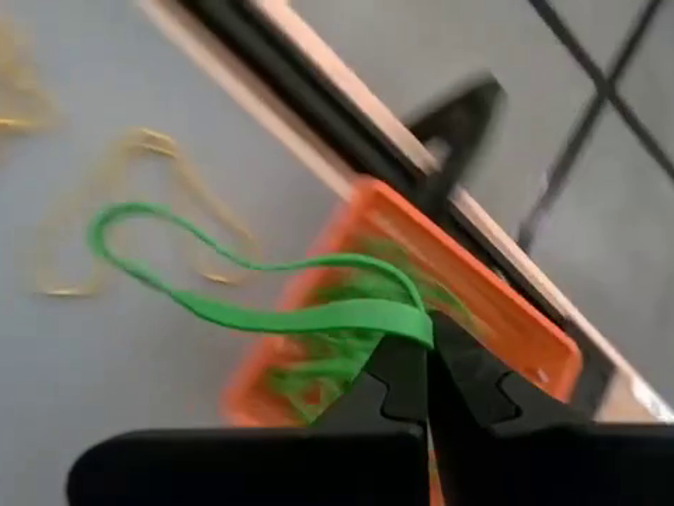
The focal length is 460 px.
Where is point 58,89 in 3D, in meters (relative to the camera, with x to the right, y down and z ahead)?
(-0.119, -0.070, 0.208)

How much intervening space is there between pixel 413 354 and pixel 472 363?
0.010 meters

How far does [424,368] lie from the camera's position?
0.075 metres

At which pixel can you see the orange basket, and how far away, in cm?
[487,331], 25.6 cm

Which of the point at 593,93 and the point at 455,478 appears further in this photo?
the point at 593,93

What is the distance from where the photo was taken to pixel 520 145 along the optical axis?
140.9cm

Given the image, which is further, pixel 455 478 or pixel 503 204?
pixel 503 204

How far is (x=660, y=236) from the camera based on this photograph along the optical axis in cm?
164.1

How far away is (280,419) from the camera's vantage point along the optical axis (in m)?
0.205

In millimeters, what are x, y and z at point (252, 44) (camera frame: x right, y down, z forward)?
(-41, -102, 230)

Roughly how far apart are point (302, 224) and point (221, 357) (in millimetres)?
78

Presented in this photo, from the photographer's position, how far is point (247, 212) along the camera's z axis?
23.4 centimetres

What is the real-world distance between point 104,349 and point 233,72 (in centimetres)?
14.4

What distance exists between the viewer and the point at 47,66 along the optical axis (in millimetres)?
207

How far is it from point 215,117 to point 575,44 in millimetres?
1741

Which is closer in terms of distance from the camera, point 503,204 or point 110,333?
point 110,333

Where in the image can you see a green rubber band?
[235, 287]

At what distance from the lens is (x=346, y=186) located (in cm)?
25.6

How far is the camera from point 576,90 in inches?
60.32
